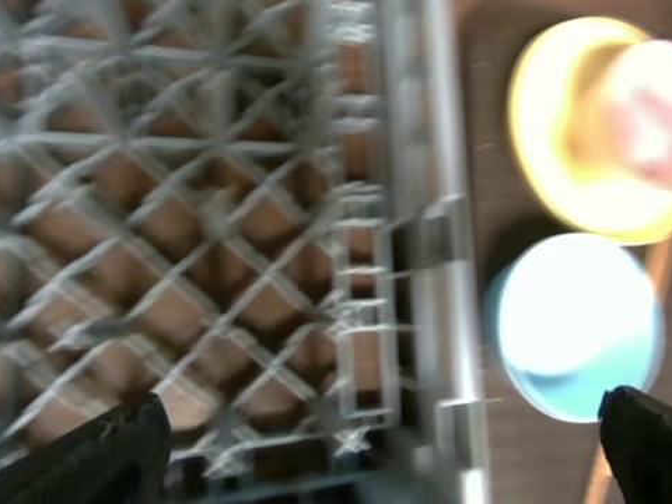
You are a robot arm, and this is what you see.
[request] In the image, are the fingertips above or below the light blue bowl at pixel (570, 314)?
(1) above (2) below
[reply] (2)
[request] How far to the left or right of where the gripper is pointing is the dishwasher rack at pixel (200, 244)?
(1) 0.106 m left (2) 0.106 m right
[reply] (1)
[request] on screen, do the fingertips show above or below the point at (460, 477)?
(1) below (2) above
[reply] (2)
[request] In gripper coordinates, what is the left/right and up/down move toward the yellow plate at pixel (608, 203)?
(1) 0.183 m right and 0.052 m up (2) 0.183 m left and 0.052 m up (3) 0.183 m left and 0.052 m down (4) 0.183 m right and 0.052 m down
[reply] (4)
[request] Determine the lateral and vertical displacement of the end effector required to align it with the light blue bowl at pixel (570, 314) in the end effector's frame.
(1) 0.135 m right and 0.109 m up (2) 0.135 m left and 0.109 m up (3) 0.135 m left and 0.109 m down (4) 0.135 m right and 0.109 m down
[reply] (4)
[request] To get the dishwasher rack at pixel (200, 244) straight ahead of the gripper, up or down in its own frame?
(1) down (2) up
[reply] (1)
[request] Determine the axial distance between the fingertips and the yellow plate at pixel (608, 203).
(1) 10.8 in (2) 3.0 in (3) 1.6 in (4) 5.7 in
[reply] (1)
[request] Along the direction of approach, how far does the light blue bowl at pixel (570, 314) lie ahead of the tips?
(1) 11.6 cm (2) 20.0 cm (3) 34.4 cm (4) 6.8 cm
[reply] (2)
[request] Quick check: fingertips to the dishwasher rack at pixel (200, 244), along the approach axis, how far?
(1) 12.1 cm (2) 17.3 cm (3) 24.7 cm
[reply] (2)
